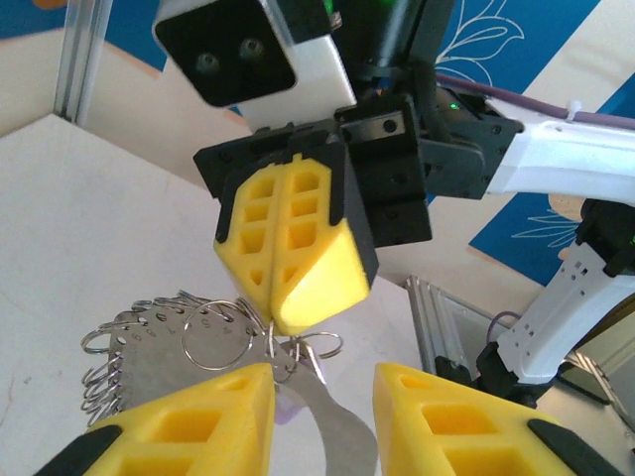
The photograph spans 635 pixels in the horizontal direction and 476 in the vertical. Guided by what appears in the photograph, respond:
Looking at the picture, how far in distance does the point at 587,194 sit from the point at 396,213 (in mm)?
217

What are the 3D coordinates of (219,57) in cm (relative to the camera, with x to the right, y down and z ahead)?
(-3.5, -6.5, 13.9)

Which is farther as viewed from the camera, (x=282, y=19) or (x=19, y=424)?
(x=19, y=424)

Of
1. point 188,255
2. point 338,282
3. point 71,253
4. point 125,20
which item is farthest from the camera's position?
point 125,20

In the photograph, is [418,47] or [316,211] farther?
[418,47]

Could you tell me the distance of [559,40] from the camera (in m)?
0.586

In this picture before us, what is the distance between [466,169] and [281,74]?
0.146 metres

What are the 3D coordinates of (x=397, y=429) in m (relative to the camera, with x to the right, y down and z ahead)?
(0.014, 0.034, 0.069)

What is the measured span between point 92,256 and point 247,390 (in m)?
0.471

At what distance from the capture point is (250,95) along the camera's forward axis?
6.10 inches

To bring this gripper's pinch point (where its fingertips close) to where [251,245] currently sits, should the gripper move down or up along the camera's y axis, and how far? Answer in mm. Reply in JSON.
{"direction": "up", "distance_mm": 32}

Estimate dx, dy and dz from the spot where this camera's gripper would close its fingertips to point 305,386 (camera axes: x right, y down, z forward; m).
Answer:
(-0.006, 0.013, 0.033)

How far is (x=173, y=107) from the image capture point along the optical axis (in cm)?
67.5

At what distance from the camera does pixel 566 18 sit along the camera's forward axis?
0.570 m

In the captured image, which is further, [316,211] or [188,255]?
[188,255]

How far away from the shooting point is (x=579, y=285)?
1.359 feet

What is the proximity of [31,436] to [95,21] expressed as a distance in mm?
578

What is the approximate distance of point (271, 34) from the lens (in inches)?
5.23

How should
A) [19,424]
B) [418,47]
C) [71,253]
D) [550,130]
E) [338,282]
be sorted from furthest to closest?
[71,253]
[19,424]
[550,130]
[418,47]
[338,282]

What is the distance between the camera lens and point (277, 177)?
0.150 m

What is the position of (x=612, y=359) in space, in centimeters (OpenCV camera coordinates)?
(138.7, 57.5, 181.8)

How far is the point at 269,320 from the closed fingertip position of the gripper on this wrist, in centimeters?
3.4

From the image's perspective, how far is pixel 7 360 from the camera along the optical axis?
1.135 feet

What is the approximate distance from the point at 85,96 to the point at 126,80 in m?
0.079

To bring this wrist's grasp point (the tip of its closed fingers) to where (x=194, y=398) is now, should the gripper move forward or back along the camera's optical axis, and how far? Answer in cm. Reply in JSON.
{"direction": "back", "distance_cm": 2.0}

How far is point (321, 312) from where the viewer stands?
5.11 inches

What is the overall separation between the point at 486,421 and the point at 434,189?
20.1cm
